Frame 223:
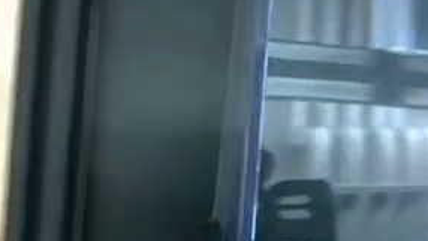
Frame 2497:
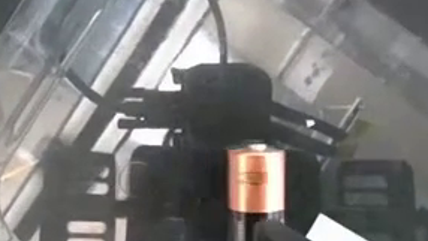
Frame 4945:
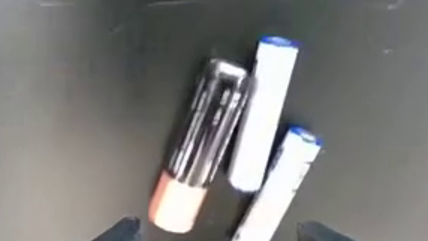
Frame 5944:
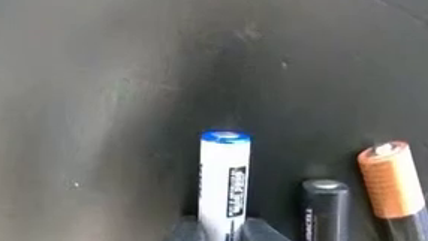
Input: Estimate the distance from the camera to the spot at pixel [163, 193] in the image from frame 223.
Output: 6.4 inches
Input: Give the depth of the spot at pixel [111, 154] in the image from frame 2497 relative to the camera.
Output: 5.4 inches
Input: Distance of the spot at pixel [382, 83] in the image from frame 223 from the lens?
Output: 6.6 inches
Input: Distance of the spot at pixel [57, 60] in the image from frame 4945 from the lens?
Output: 5.2 inches
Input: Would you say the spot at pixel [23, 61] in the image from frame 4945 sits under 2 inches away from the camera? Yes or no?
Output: no
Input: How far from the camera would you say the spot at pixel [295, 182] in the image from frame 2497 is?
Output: 5.4 inches
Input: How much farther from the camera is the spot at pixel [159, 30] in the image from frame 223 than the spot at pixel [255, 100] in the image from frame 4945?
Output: 1.2 inches
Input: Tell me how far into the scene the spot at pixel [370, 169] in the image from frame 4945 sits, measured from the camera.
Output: 6.3 inches
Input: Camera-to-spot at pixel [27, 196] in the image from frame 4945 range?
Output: 5.7 inches
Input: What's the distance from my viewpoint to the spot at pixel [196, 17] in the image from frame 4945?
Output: 5.2 inches
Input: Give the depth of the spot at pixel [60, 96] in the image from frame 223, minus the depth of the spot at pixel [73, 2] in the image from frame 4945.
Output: 1.4 inches
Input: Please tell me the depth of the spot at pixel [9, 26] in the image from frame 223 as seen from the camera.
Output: 6.8 inches
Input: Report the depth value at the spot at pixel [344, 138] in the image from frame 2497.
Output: 5.4 inches
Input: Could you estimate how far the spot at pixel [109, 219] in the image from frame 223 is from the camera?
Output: 6.4 inches
